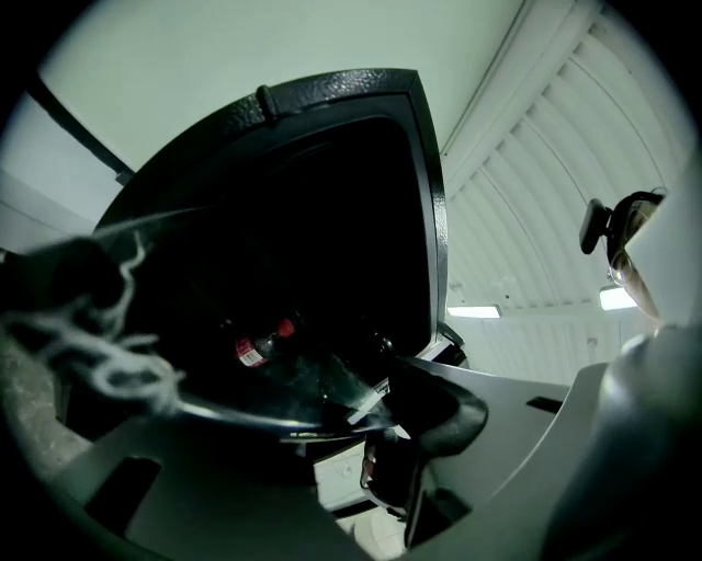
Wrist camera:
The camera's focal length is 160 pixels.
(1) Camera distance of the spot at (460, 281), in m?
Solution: 2.614
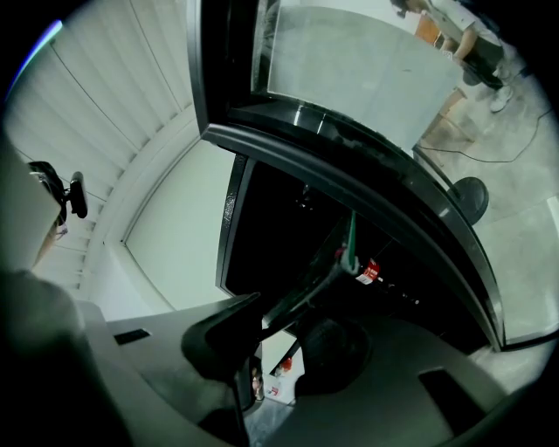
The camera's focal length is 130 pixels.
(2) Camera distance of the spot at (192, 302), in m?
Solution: 0.897
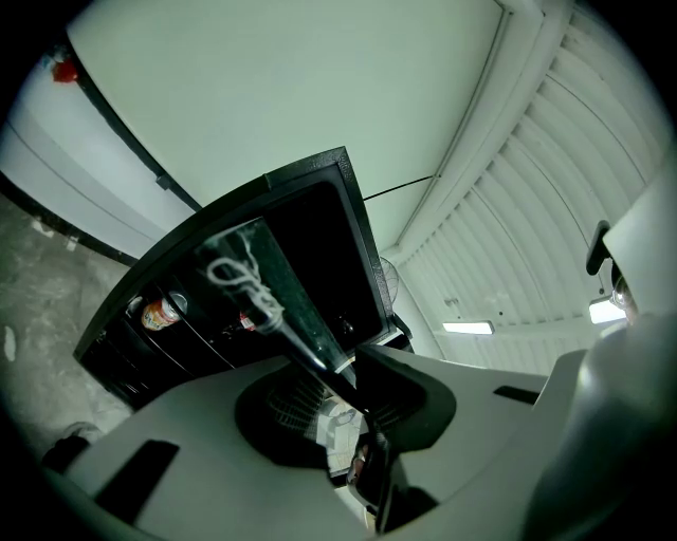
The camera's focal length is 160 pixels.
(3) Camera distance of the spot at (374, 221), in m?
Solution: 1.816
